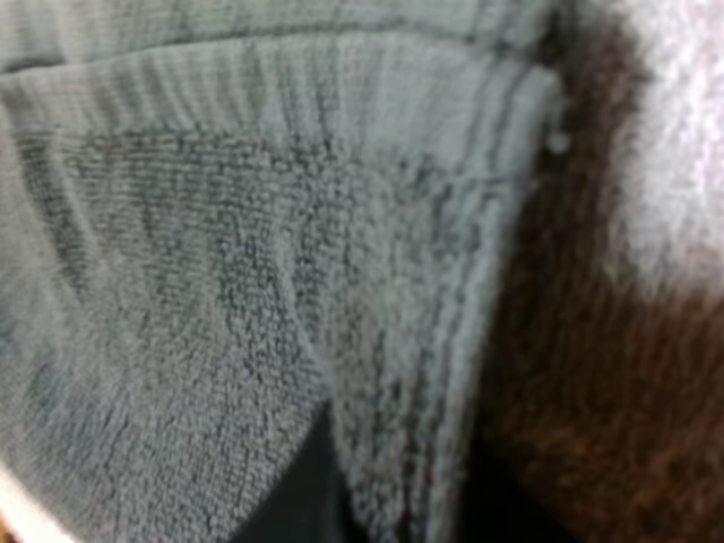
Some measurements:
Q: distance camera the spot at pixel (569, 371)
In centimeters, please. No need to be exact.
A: 10
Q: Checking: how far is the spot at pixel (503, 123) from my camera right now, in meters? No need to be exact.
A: 0.09
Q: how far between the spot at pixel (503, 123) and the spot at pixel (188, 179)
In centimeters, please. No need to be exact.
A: 8
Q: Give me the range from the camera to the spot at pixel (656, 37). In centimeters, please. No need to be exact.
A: 8
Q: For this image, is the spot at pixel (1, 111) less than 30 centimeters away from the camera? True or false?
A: True
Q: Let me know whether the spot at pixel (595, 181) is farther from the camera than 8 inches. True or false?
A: False
